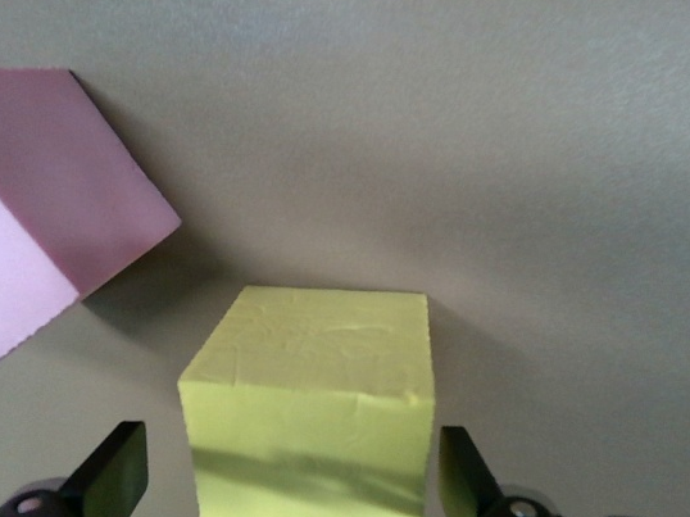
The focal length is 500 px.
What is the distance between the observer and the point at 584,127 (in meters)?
0.145

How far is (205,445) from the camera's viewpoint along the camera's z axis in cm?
12.7

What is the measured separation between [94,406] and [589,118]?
0.215m

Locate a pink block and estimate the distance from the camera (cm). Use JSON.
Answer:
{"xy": [19, 225], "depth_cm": 11.2}

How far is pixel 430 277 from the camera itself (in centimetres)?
16.7

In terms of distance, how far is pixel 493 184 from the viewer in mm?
154

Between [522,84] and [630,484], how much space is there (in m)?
0.150

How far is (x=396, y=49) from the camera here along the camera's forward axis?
0.472 feet

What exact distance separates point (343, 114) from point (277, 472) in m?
0.104

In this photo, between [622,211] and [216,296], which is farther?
[216,296]

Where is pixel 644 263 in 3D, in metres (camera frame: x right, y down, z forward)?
(0.092, 0.002, 0.156)

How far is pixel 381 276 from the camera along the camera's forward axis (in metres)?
0.169

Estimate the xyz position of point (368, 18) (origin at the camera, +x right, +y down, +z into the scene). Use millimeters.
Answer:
(7, -68, 142)

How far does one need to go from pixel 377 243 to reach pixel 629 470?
12.5cm

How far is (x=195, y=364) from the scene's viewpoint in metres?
0.128

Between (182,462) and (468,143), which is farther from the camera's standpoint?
(182,462)

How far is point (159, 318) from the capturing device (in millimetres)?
188

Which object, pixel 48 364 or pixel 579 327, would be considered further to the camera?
pixel 48 364
